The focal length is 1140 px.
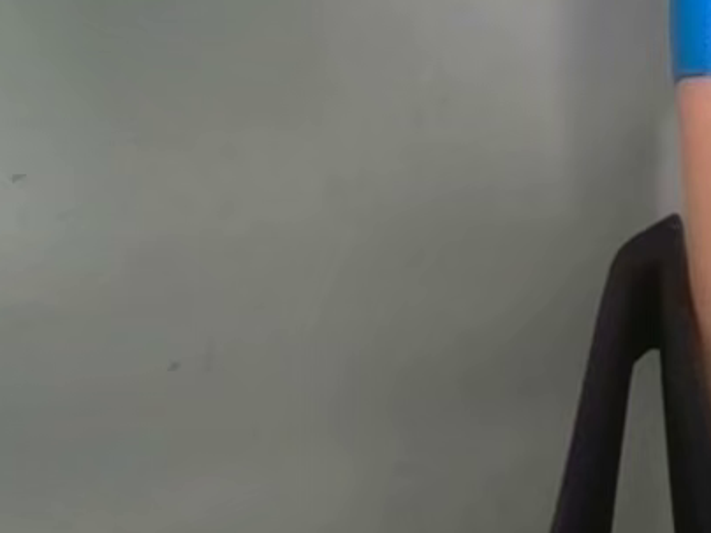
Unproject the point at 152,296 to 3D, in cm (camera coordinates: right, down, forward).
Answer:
(-2.0, 0.3, 12.8)

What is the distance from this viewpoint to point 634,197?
11.3 centimetres

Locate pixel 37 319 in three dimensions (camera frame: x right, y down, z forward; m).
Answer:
(-0.033, 0.006, 0.132)

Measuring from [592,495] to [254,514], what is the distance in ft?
0.181

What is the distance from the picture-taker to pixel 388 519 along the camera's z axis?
0.124 metres

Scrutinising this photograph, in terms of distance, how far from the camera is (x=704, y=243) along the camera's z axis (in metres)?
0.096

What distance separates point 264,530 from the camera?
127mm

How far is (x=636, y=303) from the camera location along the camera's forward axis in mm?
97

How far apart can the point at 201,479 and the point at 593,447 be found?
0.057 meters

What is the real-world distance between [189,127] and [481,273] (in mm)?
34

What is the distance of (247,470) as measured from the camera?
0.127 m

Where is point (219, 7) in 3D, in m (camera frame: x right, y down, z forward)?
(-0.013, -0.026, 0.123)

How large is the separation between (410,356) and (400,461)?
1.2 cm

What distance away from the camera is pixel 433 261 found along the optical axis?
0.120 metres

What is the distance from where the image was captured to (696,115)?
0.098 m

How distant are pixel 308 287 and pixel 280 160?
1.3 centimetres

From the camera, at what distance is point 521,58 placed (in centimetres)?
11.5
